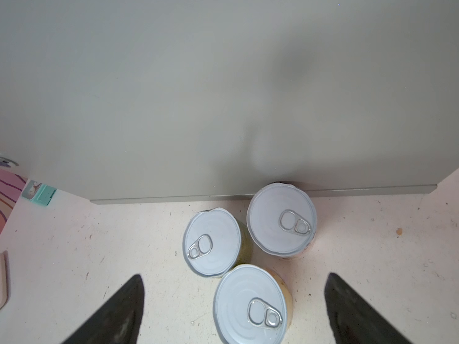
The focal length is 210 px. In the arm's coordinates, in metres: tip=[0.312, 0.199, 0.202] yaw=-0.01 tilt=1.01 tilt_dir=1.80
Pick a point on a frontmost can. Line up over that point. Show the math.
Frontmost can: pixel (252, 310)
Going straight down, the gripper lands at: (275, 286)
Offset right in the image ≈ -0.025 m
Offset up in the image ≈ -0.019 m
Image right, in the arm's axes = (cos(yaw), sin(yaw)) = (cos(-0.01), sin(-0.01)) = (1.000, -0.010)
Image up, in the arm's axes = (-sin(yaw), cos(yaw)) = (0.010, 1.000)
Move = offset right × image right + offset up × image up = -0.025 × (1.000, -0.010) + (-0.019) × (0.010, 1.000) = (-0.025, -0.019) m
New position = tip + move = (0.312, 0.199) + (-0.025, -0.019) = (0.287, 0.180) m
Length of the move = √((-0.025)² + (-0.019)²) = 0.031 m
Lined up already (within 0.02 m)? 0.031 ≥ 0.02, so no
